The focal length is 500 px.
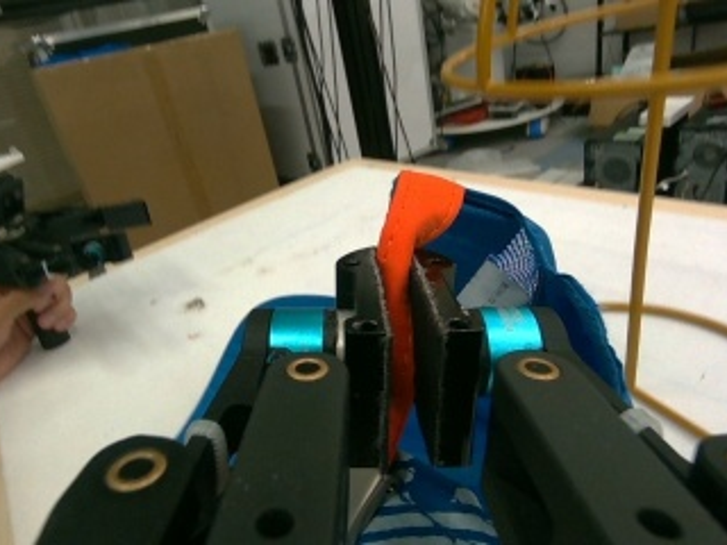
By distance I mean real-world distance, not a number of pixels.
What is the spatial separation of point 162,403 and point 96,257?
0.12 m

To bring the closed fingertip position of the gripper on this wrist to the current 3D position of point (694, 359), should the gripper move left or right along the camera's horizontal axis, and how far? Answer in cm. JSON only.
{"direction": "right", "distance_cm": 17.9}

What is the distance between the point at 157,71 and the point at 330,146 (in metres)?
0.80

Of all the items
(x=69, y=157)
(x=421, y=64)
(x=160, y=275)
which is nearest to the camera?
(x=160, y=275)

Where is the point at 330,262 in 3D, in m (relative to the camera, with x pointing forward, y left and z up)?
(0.473, 0.032, 0.010)

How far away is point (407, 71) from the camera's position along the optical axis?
238.3cm

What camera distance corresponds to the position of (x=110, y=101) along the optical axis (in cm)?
165.9

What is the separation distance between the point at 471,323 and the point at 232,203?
205.3cm

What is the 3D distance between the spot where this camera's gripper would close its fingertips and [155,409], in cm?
27.1

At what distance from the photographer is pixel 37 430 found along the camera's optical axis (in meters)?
0.33

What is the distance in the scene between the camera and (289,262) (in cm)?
49.1

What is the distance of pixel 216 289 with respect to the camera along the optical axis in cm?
46.7

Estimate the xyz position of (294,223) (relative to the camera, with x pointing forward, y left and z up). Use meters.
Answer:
(0.580, 0.082, 0.058)

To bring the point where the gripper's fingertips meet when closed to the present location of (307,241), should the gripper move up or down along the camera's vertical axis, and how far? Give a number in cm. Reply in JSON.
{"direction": "up", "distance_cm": 3.9}

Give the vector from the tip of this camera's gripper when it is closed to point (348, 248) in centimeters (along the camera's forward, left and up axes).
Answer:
(38.1, 1.9, 3.0)

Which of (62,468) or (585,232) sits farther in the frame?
(585,232)

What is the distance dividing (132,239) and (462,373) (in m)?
1.98

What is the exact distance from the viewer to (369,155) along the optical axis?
1560mm

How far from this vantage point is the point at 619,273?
0.36 meters

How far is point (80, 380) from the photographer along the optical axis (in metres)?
0.37

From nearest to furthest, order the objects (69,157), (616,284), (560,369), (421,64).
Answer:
(560,369), (616,284), (69,157), (421,64)

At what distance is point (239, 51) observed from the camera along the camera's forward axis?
1891 mm

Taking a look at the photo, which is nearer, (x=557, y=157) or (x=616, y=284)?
(x=616, y=284)

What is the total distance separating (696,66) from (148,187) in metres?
2.52

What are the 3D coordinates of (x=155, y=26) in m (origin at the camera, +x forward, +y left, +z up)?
(1.876, 0.811, 0.962)

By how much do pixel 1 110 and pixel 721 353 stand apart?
2.90 m

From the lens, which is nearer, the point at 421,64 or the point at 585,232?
the point at 585,232
